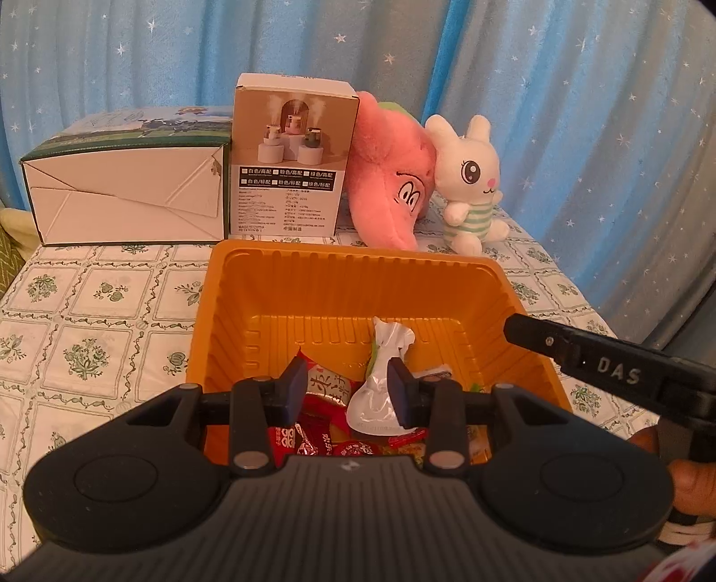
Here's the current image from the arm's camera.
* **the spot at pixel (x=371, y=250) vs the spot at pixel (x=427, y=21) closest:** The spot at pixel (x=371, y=250).
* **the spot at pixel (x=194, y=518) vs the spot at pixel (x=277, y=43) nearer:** The spot at pixel (x=194, y=518).
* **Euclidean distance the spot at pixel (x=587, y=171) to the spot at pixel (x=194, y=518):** 0.902 m.
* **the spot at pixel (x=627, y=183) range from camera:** 0.586 m.
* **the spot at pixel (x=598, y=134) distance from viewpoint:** 0.570 m.
